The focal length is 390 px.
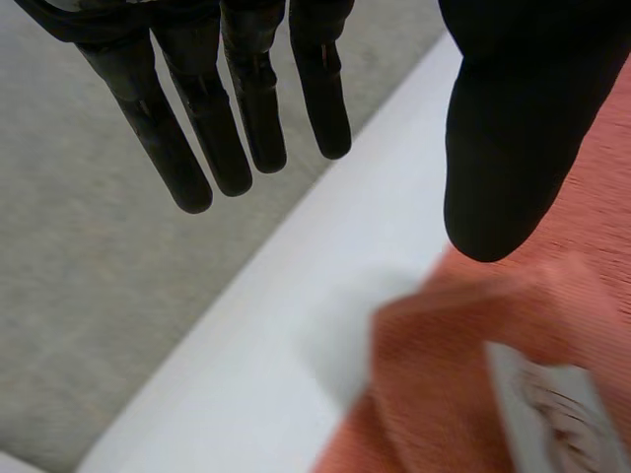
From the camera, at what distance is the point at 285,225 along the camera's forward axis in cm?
59.5

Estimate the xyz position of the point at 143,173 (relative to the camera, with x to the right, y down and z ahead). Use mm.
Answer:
(-240, -92, 536)

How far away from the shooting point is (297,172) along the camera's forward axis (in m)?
0.620

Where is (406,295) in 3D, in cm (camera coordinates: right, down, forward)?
(5.8, 3.6, 25.1)

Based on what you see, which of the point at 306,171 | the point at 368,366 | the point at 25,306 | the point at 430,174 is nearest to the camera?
the point at 368,366

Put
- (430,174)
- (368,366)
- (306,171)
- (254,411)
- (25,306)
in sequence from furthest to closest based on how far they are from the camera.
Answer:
(306,171), (25,306), (430,174), (254,411), (368,366)

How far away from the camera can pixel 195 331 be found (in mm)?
559

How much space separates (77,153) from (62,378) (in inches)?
12.02

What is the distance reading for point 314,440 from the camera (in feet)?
0.718

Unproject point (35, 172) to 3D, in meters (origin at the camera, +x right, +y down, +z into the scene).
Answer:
(-0.358, -0.085, 0.489)

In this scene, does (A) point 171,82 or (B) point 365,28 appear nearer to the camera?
(A) point 171,82

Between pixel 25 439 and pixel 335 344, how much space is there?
1.661ft

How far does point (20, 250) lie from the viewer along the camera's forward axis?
490 millimetres

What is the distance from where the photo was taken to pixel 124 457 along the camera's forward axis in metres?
0.416

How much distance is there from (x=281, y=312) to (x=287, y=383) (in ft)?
0.329

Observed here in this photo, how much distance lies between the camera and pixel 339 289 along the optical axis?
1.055 ft

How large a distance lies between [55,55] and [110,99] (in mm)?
77

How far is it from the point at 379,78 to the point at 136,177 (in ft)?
1.386

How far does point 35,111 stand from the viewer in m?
0.483

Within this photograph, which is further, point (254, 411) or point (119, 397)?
point (119, 397)

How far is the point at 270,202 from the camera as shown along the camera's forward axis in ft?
1.992

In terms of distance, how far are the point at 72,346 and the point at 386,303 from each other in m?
0.472

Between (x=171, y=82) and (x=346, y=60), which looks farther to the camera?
(x=346, y=60)
